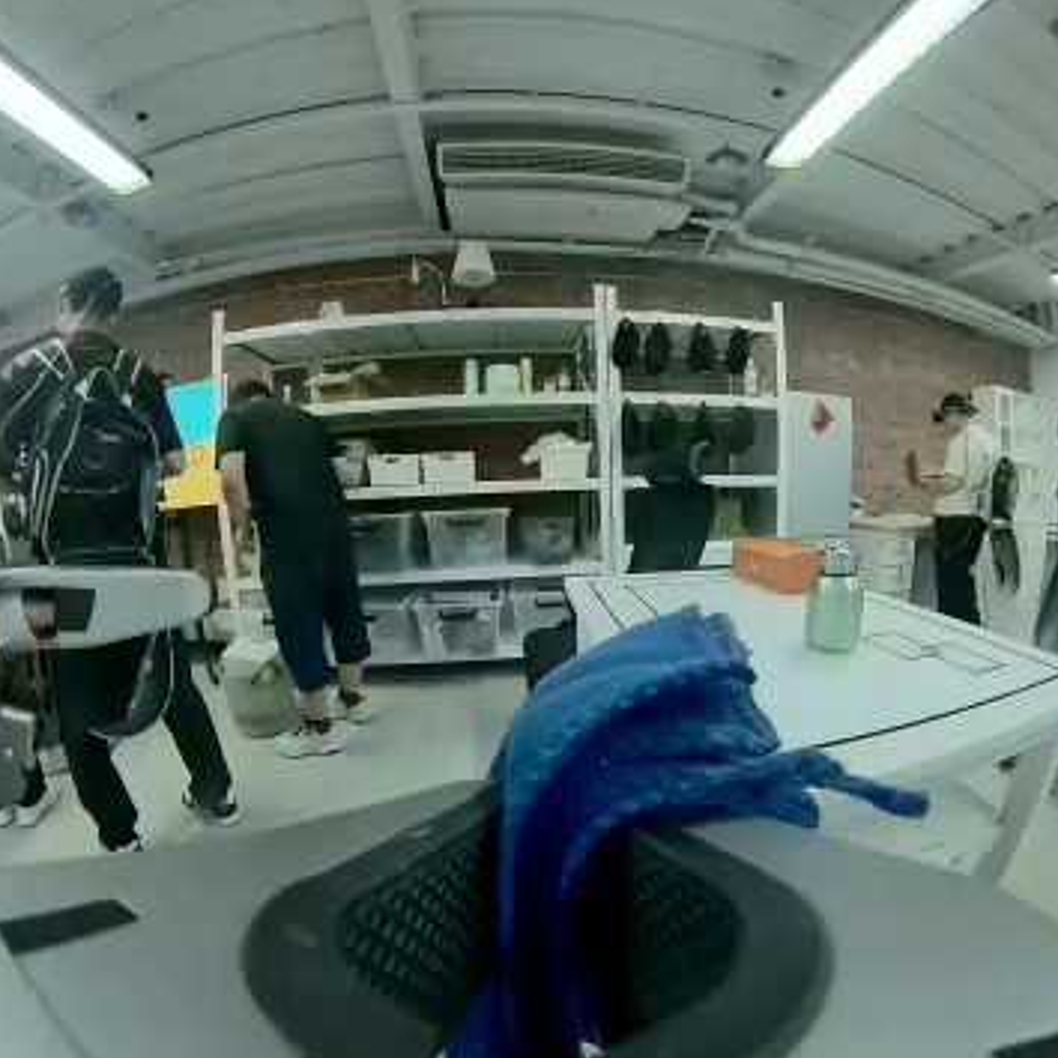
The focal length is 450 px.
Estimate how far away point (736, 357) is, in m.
2.172
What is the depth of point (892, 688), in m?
0.419
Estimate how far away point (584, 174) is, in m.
1.885
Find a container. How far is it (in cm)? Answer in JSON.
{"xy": [464, 542], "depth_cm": 223.1}
